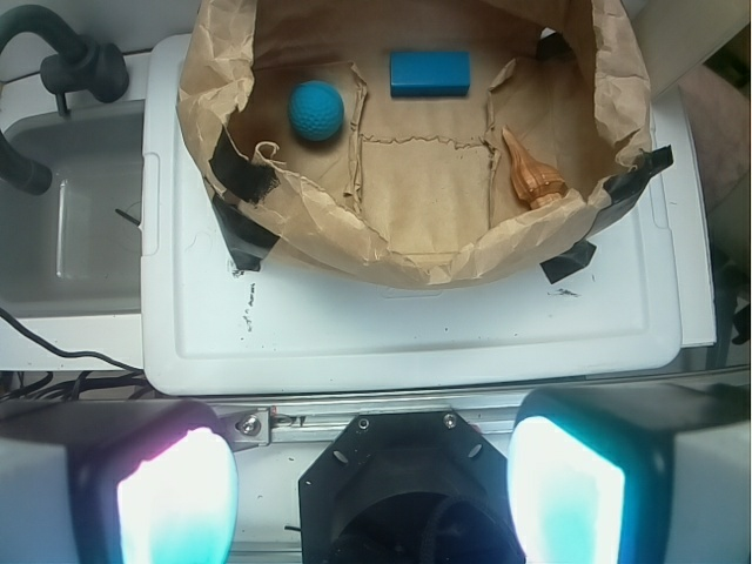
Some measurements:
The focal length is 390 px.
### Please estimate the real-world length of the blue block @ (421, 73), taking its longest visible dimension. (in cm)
6.2 cm

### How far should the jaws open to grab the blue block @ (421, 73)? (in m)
0.035 m

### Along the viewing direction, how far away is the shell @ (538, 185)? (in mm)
270 mm

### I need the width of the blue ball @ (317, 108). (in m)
0.042 m

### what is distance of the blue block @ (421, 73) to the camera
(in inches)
11.7 in

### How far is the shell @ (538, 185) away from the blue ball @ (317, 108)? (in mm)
171 mm

